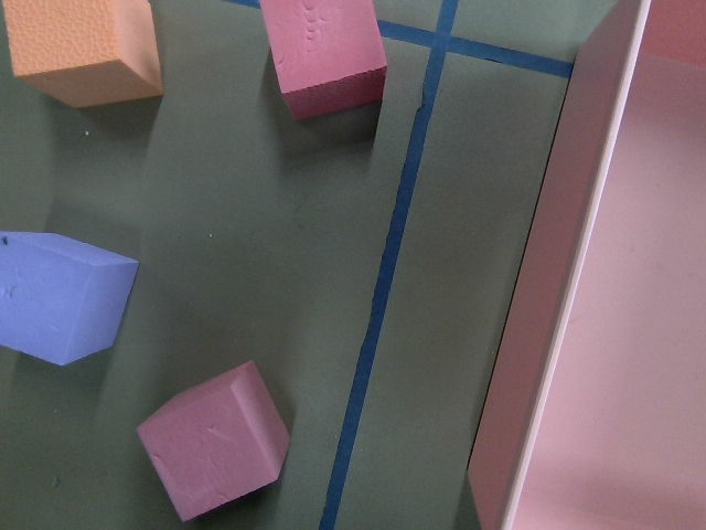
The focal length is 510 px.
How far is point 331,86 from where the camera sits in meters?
0.285

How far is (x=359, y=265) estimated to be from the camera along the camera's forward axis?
1.104ft

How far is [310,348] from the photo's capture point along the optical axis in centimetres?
33.9

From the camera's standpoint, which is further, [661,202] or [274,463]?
[661,202]

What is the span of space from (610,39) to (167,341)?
318mm

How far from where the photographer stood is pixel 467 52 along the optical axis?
0.332 metres

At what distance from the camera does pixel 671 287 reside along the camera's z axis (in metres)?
0.333

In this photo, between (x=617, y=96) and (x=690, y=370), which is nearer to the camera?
(x=617, y=96)

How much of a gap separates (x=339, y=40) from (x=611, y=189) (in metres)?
0.198

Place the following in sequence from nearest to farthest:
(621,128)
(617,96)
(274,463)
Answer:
(617,96) → (274,463) → (621,128)

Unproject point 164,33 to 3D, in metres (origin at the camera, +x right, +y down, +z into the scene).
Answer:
(-0.124, -0.150, 0.334)

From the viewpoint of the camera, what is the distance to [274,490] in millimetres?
342

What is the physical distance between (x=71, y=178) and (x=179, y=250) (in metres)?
0.086

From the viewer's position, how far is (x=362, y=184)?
335mm

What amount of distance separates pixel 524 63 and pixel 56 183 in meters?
0.317

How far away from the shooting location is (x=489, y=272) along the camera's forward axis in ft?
1.101

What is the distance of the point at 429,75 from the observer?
332 mm

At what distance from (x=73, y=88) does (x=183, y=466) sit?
0.230 metres

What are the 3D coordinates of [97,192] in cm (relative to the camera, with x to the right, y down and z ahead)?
(-17.0, -4.7, 33.8)

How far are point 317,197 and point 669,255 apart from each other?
23.3 cm

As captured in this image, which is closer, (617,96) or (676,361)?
(617,96)

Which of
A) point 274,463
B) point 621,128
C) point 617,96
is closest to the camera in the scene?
point 617,96

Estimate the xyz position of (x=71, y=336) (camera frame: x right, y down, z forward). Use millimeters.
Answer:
(-157, 40, 282)
